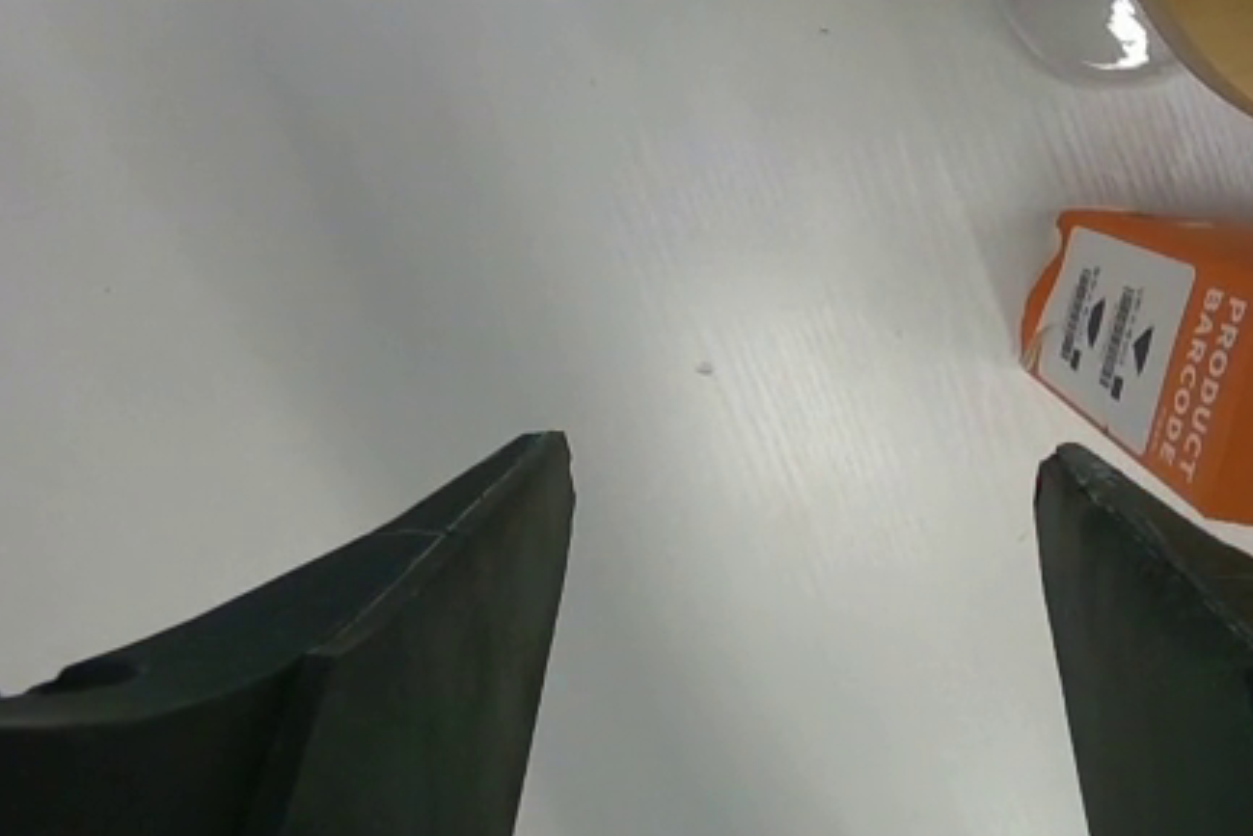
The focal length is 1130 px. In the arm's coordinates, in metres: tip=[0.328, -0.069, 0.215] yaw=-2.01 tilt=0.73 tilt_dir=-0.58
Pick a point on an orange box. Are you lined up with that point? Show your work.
Orange box: pixel (1164, 328)
Spot straight below the gripper: (722, 295)
Offset right in the image ≈ 0.102 m
Offset up in the image ≈ 0.000 m
Image right, in the arm's axes = (cos(yaw), sin(yaw)) = (cos(-2.01), sin(-2.01)) = (-0.425, -0.905)
Image up, in the arm's axes = (-sin(yaw), cos(yaw)) = (0.905, -0.425)
Move = offset right * image right + offset up * image up = 0.102 * (-0.425, -0.905) + 0.000 * (0.905, -0.425) = (-0.043, -0.092) m
Goal = tip + move = (0.328, -0.069) + (-0.043, -0.092) = (0.285, -0.161) m
Distance to move = sqrt((-0.043)^2 + (-0.092)^2) = 0.102 m
Lined up (within 0.02 m)? 0.102 >= 0.02, so no
